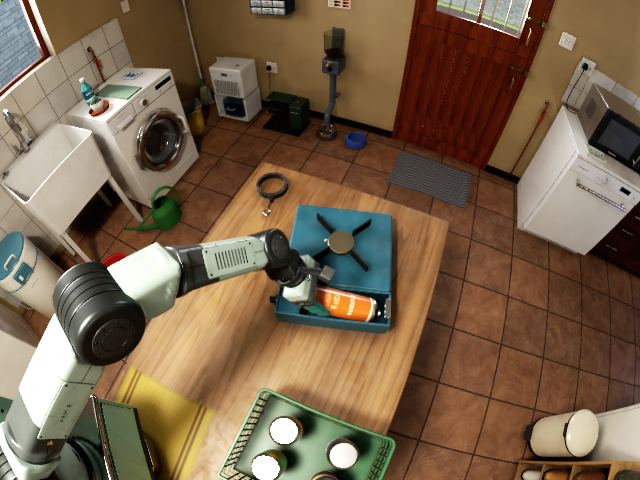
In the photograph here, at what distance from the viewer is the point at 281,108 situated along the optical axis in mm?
2493

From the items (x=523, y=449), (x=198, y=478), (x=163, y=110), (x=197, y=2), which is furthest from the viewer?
(x=197, y=2)

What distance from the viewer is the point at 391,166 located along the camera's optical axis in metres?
2.39

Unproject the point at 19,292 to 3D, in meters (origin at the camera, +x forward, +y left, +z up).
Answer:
(1.257, 1.775, -0.310)

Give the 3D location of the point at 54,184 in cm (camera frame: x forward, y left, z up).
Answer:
(125.8, 141.6, 29.6)

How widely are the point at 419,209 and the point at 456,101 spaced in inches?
34.42

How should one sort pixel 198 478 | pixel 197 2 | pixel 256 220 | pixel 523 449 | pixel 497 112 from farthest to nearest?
pixel 197 2
pixel 497 112
pixel 523 449
pixel 256 220
pixel 198 478

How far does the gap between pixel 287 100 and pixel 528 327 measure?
2.48 m

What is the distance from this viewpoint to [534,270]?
1.88m

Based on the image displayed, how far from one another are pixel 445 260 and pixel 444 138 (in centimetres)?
106.7

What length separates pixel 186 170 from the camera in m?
2.36

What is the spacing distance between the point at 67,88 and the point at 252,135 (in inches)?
62.70

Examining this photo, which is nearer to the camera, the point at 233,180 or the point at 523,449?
the point at 523,449

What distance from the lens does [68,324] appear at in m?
0.26

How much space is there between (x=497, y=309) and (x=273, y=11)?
2.54m

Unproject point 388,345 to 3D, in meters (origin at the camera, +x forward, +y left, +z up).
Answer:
(0.771, -0.176, -0.271)

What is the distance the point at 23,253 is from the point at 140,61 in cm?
175.2

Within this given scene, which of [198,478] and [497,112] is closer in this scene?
[198,478]

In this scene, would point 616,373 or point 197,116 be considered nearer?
point 616,373

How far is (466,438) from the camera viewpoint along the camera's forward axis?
133.4cm

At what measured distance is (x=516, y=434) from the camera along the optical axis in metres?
1.31

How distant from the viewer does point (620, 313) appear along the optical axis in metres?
1.64

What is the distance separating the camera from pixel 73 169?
1.35m
